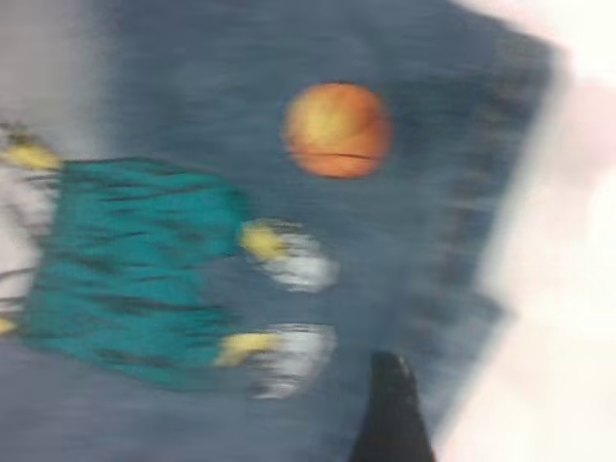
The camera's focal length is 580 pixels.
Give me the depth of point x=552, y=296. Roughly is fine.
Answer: 21 centimeters
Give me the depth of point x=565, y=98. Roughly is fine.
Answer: 21 centimeters
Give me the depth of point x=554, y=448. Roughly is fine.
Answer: 22 centimeters
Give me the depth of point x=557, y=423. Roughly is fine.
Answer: 22 centimeters
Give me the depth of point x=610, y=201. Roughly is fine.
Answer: 21 centimeters
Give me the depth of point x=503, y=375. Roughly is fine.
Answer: 21 centimeters
